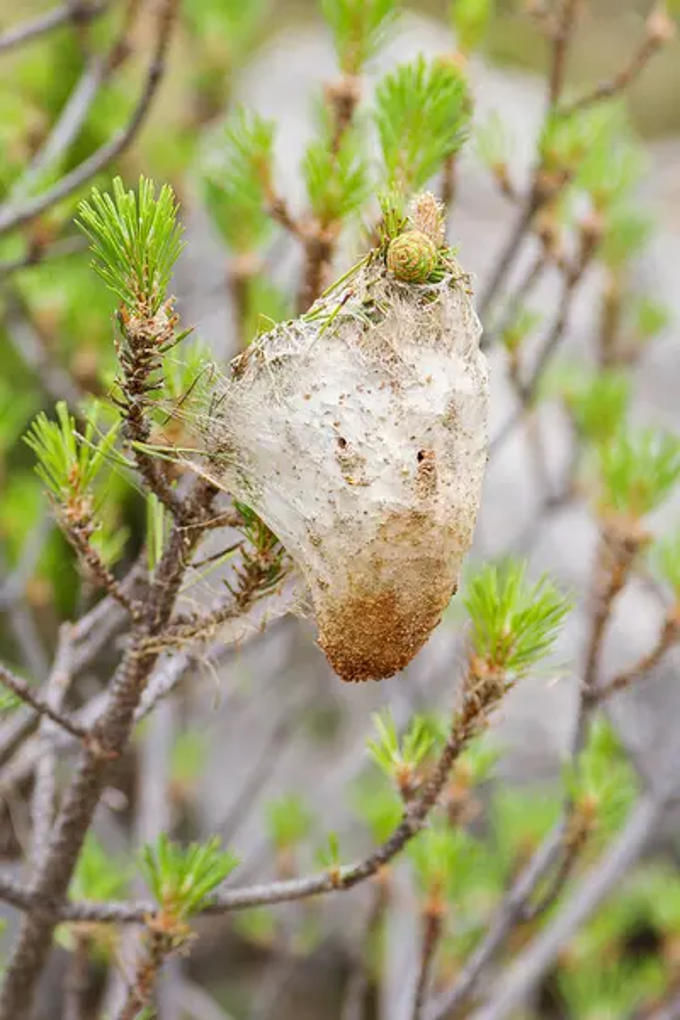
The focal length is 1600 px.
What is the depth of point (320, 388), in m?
0.713
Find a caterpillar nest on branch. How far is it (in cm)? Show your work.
Pixel: (366, 449)
Endpoints: (359, 677), (373, 252)
Apparent size = √((373 - 359)² + (677 - 252)²) = 425 px
Real size ≈ 19.0 cm
Distance = focal length · real size / apparent size = 1600 · 19.0 / 425 = 71.5 cm
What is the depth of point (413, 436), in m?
0.705
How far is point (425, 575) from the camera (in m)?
0.720
